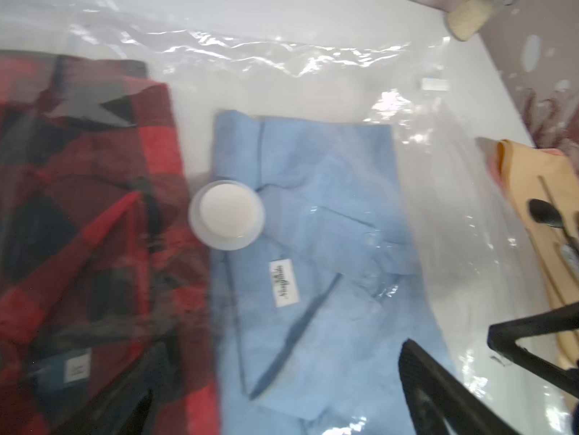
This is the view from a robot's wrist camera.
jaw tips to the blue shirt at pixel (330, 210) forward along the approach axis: 147 millimetres
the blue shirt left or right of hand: right
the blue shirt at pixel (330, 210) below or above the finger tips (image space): above
